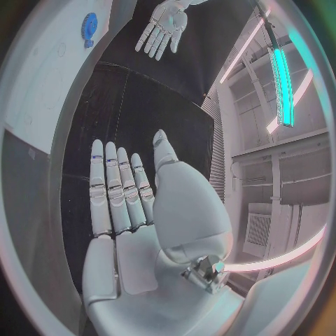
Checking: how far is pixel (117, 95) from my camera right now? 64.3 centimetres
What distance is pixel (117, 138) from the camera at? 65.2 centimetres
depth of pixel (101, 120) 59.2 centimetres
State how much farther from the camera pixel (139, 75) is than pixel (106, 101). 11.0 centimetres
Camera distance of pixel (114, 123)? 63.7 centimetres
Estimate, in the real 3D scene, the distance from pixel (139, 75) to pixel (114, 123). 45.0 centimetres
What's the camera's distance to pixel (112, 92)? 62.4 centimetres
